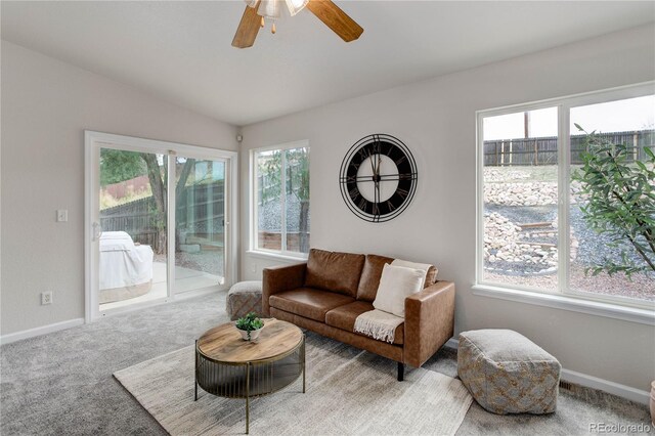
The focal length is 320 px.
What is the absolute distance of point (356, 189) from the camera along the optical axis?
12.2ft

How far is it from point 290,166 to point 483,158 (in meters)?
2.55

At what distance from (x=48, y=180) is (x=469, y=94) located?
430cm

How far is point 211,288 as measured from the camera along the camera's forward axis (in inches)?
192

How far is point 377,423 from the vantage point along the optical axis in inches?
77.7

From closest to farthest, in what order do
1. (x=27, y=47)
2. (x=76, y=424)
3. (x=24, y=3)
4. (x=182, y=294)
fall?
(x=76, y=424) → (x=24, y=3) → (x=27, y=47) → (x=182, y=294)

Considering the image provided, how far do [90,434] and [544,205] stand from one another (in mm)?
3534

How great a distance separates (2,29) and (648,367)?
5.88 metres

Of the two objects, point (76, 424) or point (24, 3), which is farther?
point (24, 3)

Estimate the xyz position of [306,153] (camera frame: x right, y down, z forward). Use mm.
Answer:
(-284, -879, 4355)

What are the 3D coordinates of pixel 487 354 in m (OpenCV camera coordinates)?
(1.06, 0.90, 2.13)

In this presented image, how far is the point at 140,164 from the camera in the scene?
4.11 meters

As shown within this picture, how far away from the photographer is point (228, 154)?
500 cm

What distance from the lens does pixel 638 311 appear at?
220cm

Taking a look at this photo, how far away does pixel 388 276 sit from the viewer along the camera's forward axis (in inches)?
113

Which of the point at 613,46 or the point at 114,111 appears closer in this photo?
the point at 613,46

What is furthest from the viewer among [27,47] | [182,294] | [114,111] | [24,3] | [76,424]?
[182,294]

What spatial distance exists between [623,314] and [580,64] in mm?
1830

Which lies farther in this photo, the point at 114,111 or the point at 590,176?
the point at 114,111

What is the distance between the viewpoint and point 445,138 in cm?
307

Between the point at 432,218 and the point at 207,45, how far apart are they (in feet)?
8.80

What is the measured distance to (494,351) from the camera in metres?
2.13

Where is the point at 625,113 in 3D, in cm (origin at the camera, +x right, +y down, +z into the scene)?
(215, -76, 232)
